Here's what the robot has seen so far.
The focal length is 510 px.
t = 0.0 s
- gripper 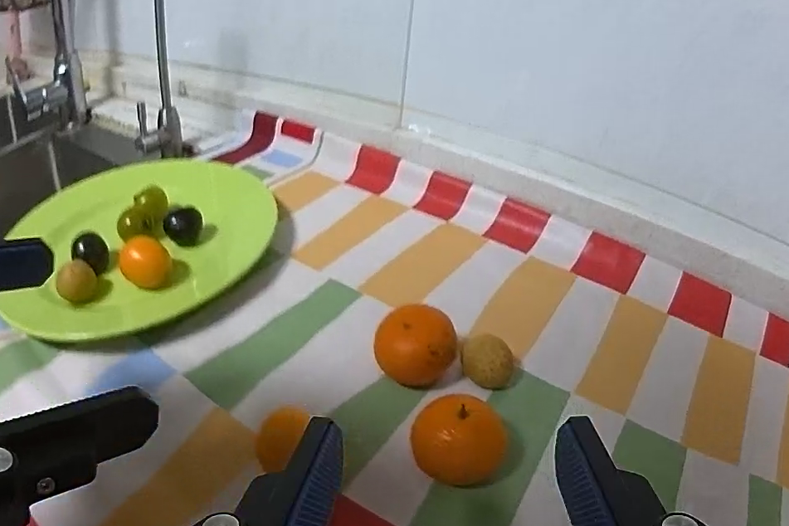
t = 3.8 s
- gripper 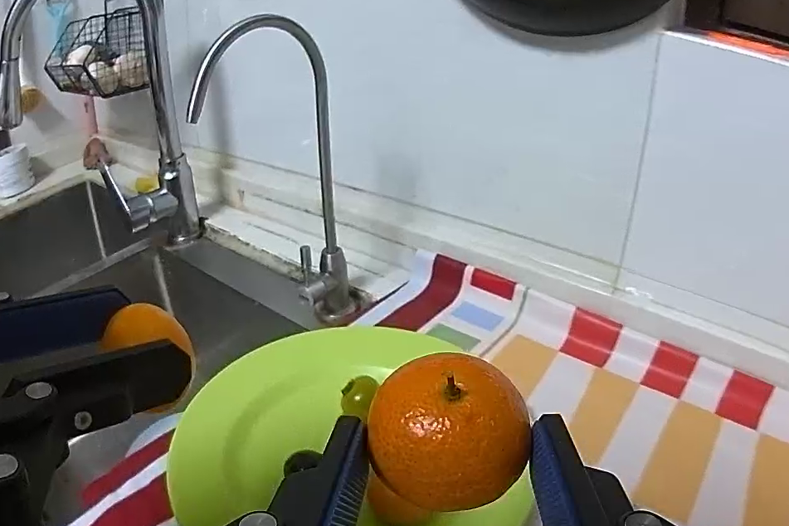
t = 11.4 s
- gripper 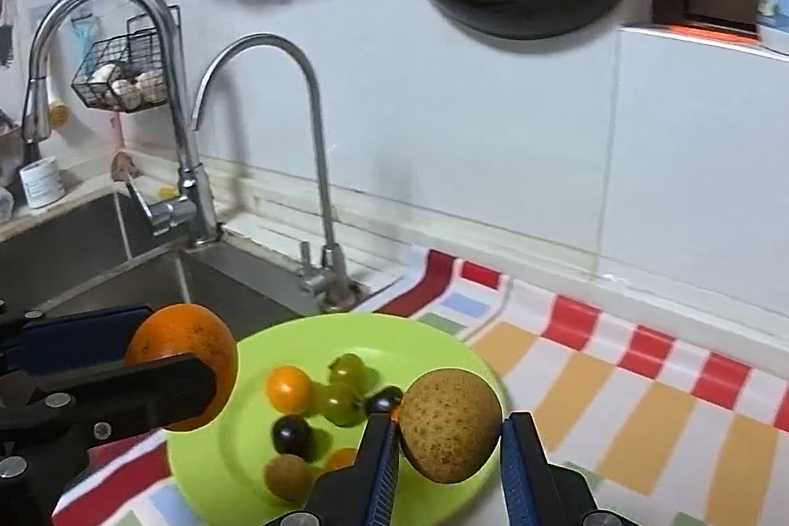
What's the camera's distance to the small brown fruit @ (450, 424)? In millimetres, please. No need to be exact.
112 millimeters
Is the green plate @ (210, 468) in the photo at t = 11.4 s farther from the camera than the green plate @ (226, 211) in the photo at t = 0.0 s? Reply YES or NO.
NO
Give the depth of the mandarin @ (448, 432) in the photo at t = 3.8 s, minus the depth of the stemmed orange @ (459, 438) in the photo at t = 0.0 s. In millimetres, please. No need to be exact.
-90 millimeters
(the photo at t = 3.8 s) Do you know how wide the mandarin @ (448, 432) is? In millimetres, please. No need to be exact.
38 millimeters
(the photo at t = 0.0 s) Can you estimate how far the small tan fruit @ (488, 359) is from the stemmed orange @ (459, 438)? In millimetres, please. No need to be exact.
60 millimeters
